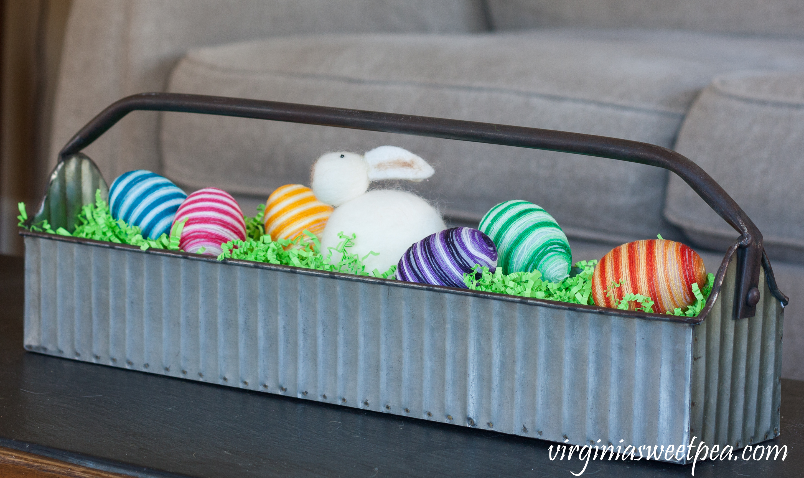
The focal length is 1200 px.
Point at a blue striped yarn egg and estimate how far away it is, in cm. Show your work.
Position in the image: (447, 257)
Endpoints: (396, 270), (494, 245)
Span in pixels = √((494 − 396)² + (270 − 245)²) = 101 px
Physical span ≈ 5.9 cm
Distance = focal length × physical span ÷ span in pixels = 1200 × 5.9 ÷ 101 = 70.1 cm
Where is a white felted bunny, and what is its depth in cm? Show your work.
Position in the image: (374, 207)
Endpoints: (323, 155), (413, 242)
Span in pixels = √((413 − 323)² + (242 − 155)²) = 125 px
Physical span ≈ 7.9 cm
Distance = focal length × physical span ÷ span in pixels = 1200 × 7.9 ÷ 125 = 75.8 cm
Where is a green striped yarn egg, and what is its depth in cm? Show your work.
Position in the image: (527, 240)
Endpoints: (489, 211), (568, 271)
Span in pixels = √((568 − 489)² + (271 − 211)²) = 99 px
Physical span ≈ 6.2 cm
Distance = focal length × physical span ÷ span in pixels = 1200 × 6.2 ÷ 99 = 75.2 cm
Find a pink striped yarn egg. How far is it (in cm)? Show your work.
Position in the image: (210, 220)
Endpoints: (178, 242), (237, 204)
Span in pixels = √((237 − 178)² + (242 − 204)²) = 70 px
Physical span ≈ 4.7 cm
Distance = focal length × physical span ÷ span in pixels = 1200 × 4.7 ÷ 70 = 80.6 cm
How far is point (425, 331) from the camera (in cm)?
69.7
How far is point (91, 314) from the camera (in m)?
0.80
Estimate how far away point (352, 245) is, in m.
0.74
